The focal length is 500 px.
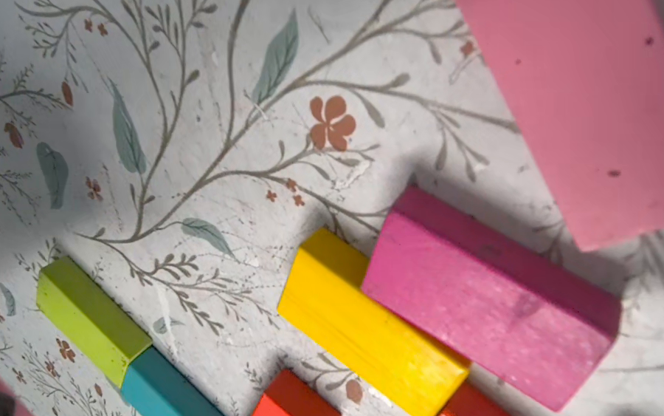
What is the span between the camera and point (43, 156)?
0.227 metres

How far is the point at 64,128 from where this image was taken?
0.694 ft

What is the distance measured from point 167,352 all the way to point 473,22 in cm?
20.3

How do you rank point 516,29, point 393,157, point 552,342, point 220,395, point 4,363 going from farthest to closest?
point 4,363 → point 220,395 → point 393,157 → point 552,342 → point 516,29

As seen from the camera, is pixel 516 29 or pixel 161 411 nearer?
pixel 516 29

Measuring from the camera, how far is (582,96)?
0.094m

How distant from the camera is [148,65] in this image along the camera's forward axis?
0.565 ft

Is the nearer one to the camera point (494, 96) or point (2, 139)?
point (494, 96)

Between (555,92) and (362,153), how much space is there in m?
0.058

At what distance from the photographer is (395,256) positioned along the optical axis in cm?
13.2

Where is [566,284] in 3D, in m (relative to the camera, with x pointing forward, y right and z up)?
(0.119, 0.058, -0.018)

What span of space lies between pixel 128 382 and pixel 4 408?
110mm

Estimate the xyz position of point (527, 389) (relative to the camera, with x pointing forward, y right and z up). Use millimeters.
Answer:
(126, 52, -45)

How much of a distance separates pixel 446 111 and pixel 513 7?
33 millimetres

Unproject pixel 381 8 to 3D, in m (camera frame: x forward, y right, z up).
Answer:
(0.123, 0.012, 0.045)

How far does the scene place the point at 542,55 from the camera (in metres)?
0.095

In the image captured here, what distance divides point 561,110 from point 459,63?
0.030 metres

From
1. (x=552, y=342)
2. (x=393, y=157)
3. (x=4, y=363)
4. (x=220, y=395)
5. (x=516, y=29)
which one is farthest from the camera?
(x=4, y=363)

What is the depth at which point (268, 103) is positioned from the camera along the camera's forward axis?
15.2 centimetres

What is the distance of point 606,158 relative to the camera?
0.095 metres

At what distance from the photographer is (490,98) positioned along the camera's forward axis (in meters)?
0.118

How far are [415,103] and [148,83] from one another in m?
0.097

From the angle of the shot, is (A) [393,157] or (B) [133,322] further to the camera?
(B) [133,322]
